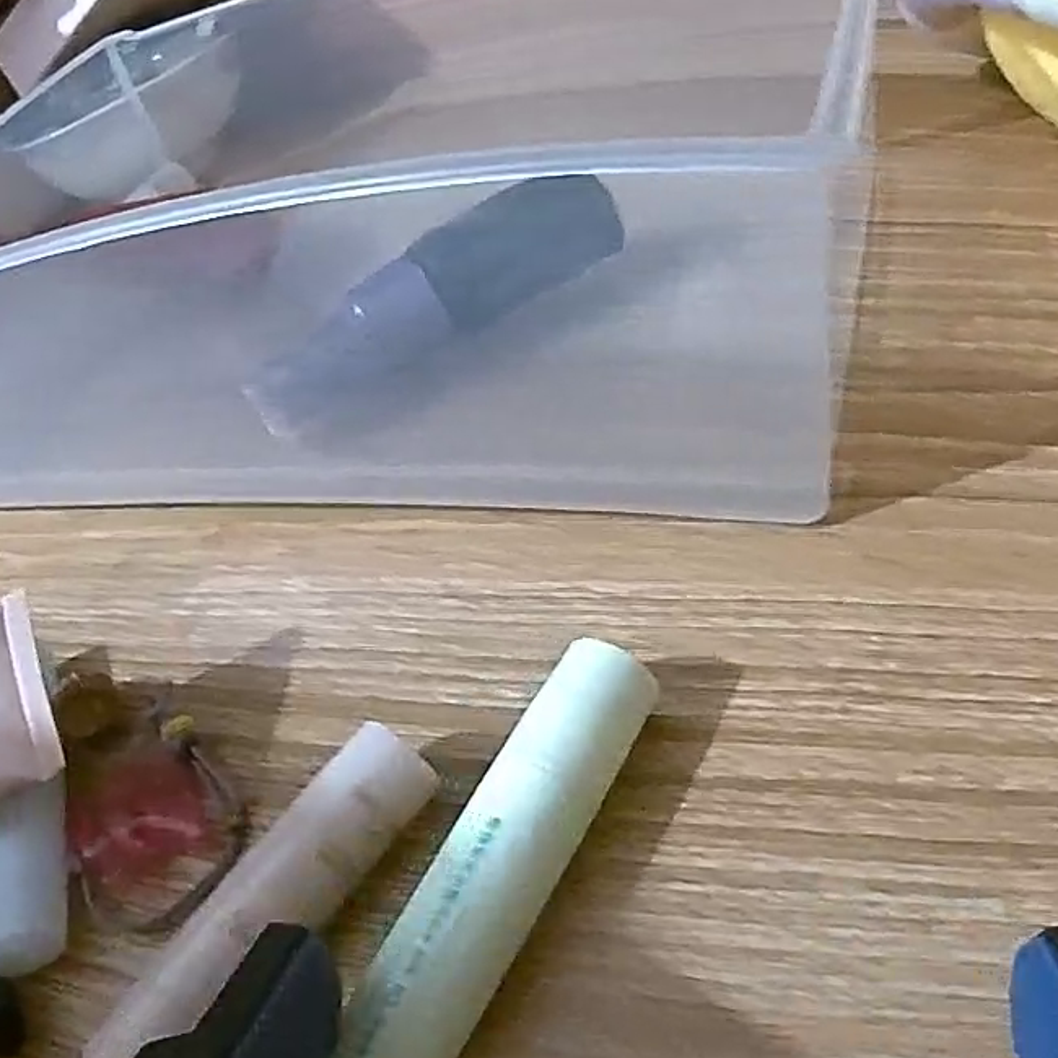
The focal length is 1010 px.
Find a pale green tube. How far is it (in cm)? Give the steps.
Location: (510, 847)
Edges: (374, 958), (479, 1017)
Apparent span = sqrt((479 - 374)^2 + (1017 - 958)^2) = 120 px
True span: about 1.5 cm
Distance from the camera = focal length * true span / apparent span = 1010 * 1.5 / 120 = 12.6 cm
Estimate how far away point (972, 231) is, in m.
0.22
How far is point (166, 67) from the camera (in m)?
0.26
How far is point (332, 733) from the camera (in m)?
0.16
